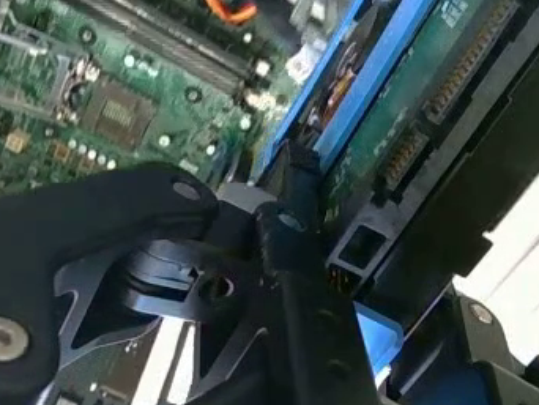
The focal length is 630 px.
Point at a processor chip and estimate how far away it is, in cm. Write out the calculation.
Position in the image: (118, 112)
Endpoints: (90, 100), (146, 128)
Span in the image = sqrt((146 - 90)^2 + (128 - 100)^2) = 63 px
Physical span ≈ 4.1 cm
Depth = focal length * physical span / span in the image = 630 * 4.1 / 63 = 41.0 cm
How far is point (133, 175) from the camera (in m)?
0.11
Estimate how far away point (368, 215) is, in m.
0.12
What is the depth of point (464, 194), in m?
0.12
